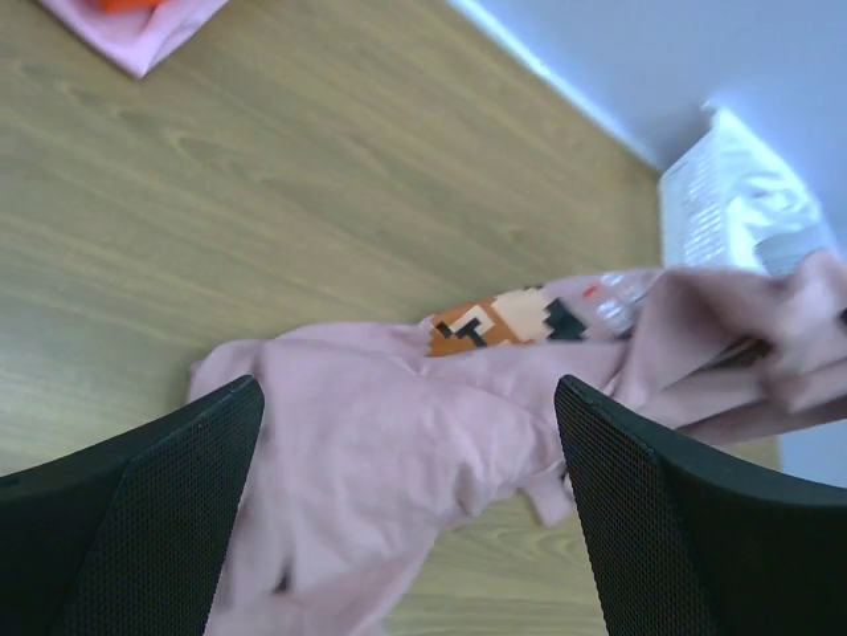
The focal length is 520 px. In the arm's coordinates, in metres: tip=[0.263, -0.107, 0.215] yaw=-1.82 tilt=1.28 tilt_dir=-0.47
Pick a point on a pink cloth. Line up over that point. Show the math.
Pink cloth: at (389, 443)
Spot straight below the gripper: (216, 447)
Offset right in the image ≈ 0.089 m
Offset up in the image ≈ 0.003 m
Image right, in the arm's axes = (cos(yaw), sin(yaw)) = (cos(-1.82), sin(-1.82)) = (-0.247, -0.969)
Image up, in the arm's axes = (-sin(yaw), cos(yaw)) = (0.969, -0.247)
Move = offset right × image right + offset up × image up = 0.089 × (-0.247, -0.969) + 0.003 × (0.969, -0.247) = (-0.019, -0.087) m
Goal = tip + move = (0.263, -0.107) + (-0.019, -0.087) = (0.244, -0.194) m
Distance to move = √((-0.019)² + (-0.087)²) = 0.089 m
Lined up before moving (within 0.02 m)? 0.089 ≥ 0.02, so no
